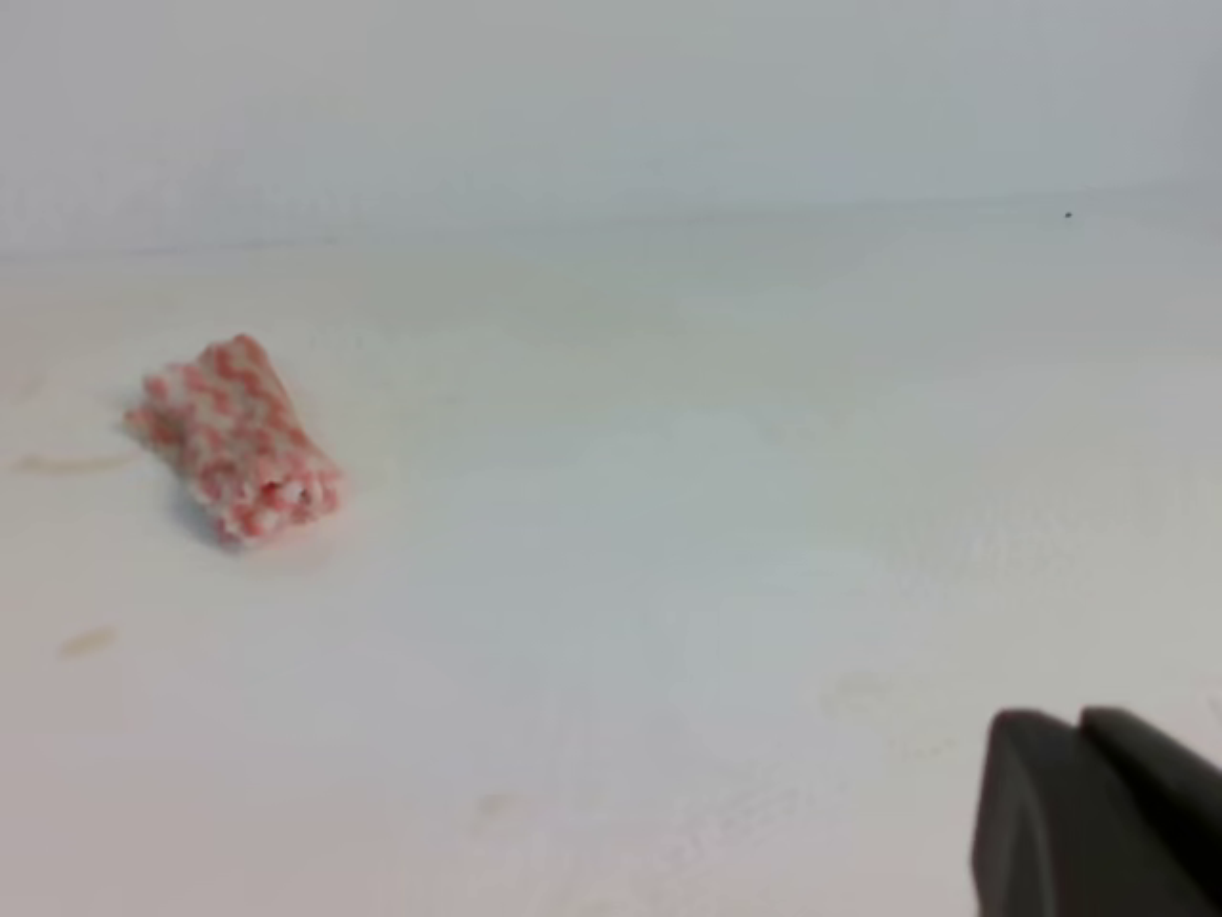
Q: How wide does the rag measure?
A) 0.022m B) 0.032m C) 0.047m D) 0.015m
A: C
